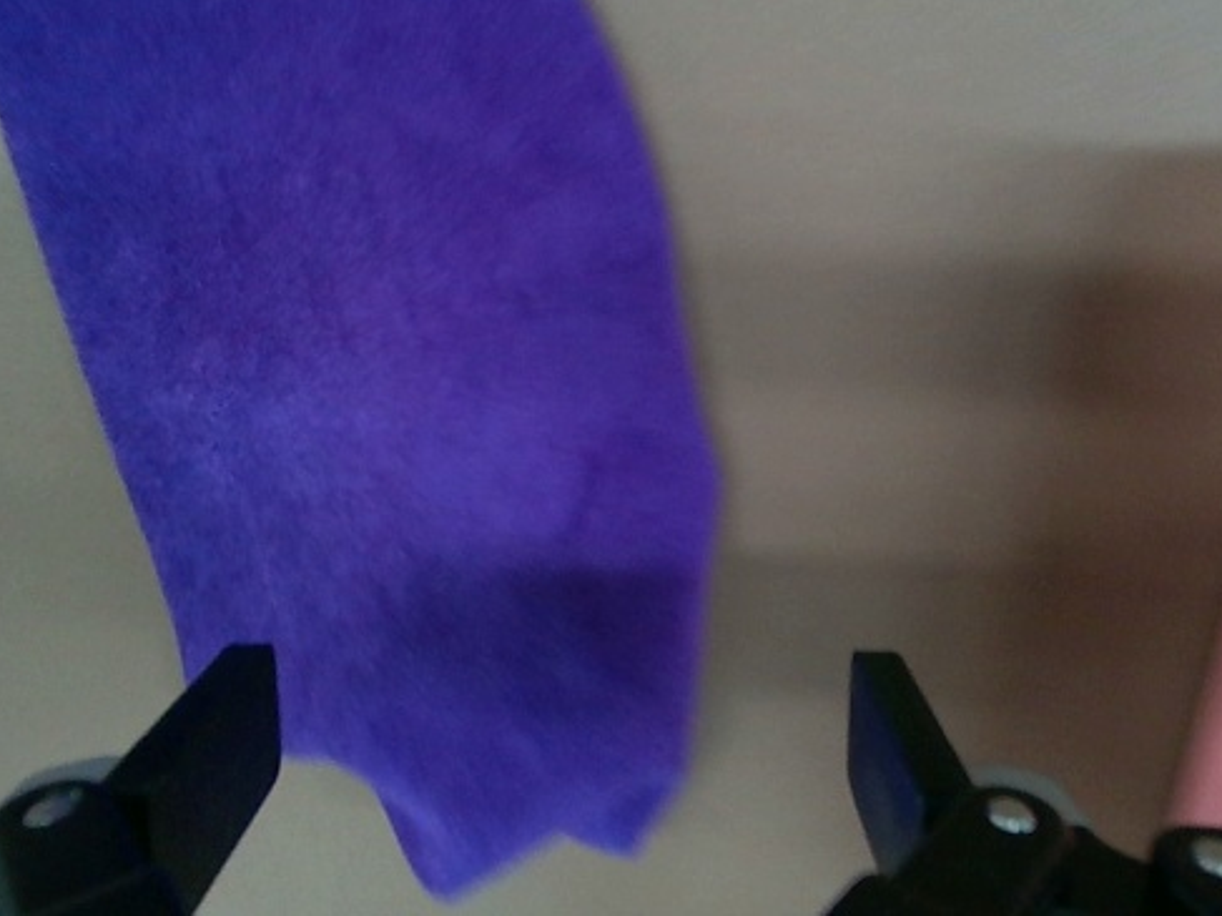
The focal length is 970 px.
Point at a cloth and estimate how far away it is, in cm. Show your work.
Position in the image: (327, 151)
Endpoints: (89, 380), (656, 185)
Size in the image = √((656 − 89)² + (380 − 185)²) = 600 px
True size ≈ 13.7 cm
Depth = focal length × true size / size in the image = 970 × 13.7 / 600 = 22.1 cm
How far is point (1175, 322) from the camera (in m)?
0.218
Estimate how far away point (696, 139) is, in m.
0.212
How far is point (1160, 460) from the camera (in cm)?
22.6
